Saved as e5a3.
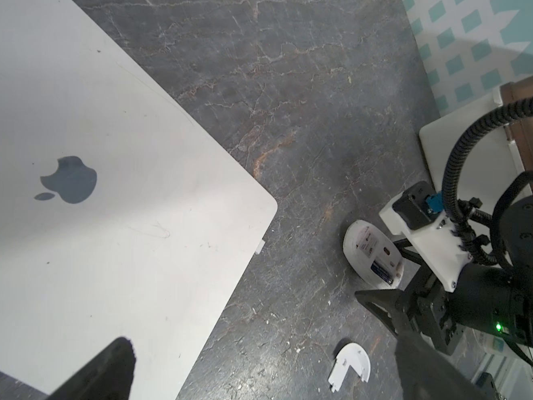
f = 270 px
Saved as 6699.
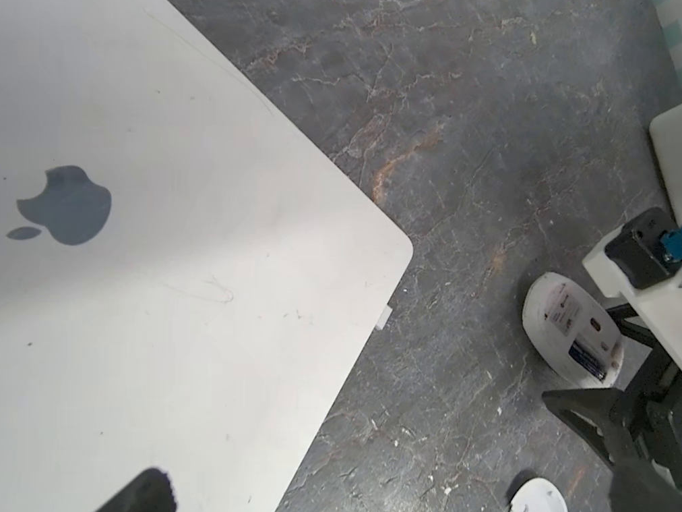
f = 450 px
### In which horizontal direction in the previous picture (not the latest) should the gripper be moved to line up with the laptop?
left

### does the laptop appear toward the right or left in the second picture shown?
left

